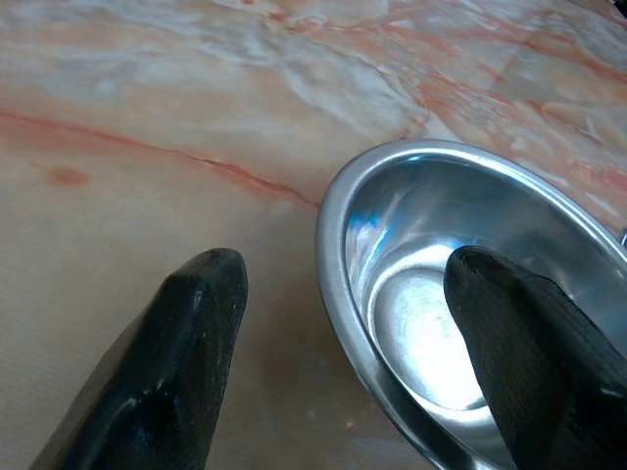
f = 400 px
Input: So how far away from us is pixel <10, 241> in this picture in cm? Leave out the unit.
Output: 12.4
Input: depth of pixel <415, 201>
Report lengths in cm. Leave out the unit.
Output: 15.0
Input: From the camera's point of view, how much farther is pixel <112, 255> than pixel <554, 358> in cm? Leave out the unit.
Output: 6.9
Input: By how much does the camera's distance to pixel <433, 336> exceed its distance to pixel <430, 439> in cm? Leave out the unit.
Output: 7.1
Input: Estimate the camera's range to pixel <167, 238>. Report lengths in cm. Leave out the unit.
Output: 14.1
Input: Could you tell me how far apart pixel <433, 336> and pixel <415, 201> really are in cm? Leave out the unit.
Output: 5.1
